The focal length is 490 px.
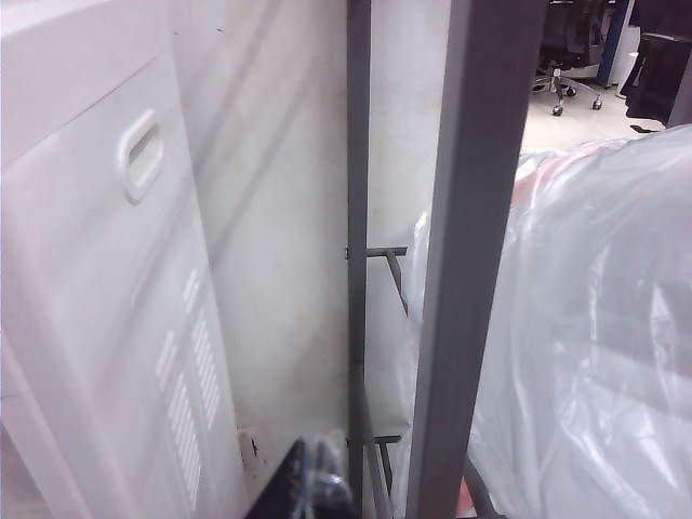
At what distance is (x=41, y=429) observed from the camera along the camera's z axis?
270 millimetres

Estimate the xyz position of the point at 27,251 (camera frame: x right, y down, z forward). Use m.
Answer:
(-0.156, -0.003, 0.237)

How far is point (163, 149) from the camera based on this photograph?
0.432 meters

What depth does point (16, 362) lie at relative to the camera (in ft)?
0.816

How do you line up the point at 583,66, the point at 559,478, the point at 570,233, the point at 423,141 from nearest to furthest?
1. the point at 559,478
2. the point at 570,233
3. the point at 423,141
4. the point at 583,66

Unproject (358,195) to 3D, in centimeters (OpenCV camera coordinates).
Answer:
(0.8, -7.5, 58.8)

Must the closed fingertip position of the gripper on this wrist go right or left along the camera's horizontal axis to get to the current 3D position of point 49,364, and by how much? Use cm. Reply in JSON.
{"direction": "left", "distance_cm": 15.1}

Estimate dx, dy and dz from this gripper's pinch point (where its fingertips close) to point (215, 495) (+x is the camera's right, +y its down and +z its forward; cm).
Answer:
(-14.9, 23.9, 47.8)

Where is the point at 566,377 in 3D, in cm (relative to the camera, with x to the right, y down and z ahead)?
(14.6, 8.2, 33.7)

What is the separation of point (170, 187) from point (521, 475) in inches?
14.51

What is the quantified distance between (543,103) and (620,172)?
9.988 feet

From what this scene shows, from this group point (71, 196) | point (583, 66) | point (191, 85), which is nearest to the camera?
point (71, 196)

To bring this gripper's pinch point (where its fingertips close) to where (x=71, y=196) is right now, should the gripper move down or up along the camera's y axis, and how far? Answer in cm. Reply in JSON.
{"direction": "up", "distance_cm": 7.2}

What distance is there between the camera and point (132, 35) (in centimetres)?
36.8

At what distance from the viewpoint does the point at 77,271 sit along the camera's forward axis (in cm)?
28.1

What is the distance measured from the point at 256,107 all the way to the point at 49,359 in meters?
0.364

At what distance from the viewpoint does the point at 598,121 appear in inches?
110.90

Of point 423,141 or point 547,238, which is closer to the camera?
point 547,238

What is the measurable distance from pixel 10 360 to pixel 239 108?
36.8cm

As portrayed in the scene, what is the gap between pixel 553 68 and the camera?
3269 millimetres

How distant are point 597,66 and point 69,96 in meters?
3.813

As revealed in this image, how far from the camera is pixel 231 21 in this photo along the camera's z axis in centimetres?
49.7

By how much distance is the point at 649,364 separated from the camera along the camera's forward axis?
0.999 ft

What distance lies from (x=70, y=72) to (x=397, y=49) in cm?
35.4

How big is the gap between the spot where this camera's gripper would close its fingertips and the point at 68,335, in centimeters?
22.6

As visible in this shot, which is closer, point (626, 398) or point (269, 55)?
point (626, 398)

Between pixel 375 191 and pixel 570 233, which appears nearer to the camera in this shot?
pixel 570 233
